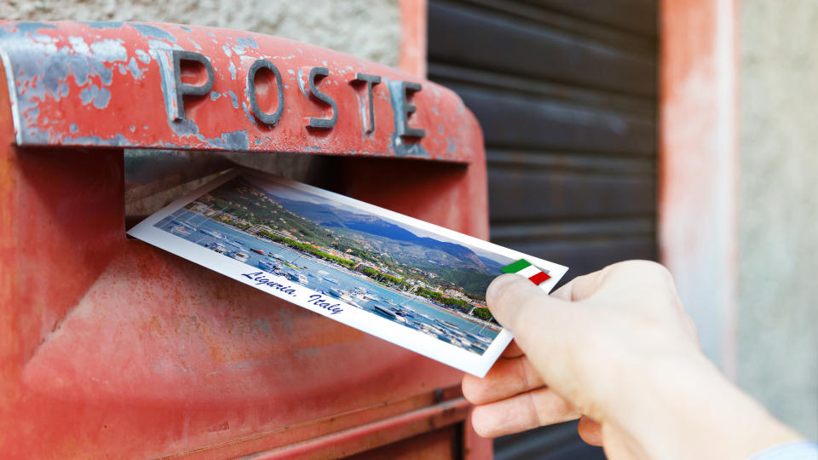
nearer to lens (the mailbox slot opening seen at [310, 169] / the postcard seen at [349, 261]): The postcard.
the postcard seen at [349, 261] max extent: 0.14 metres.
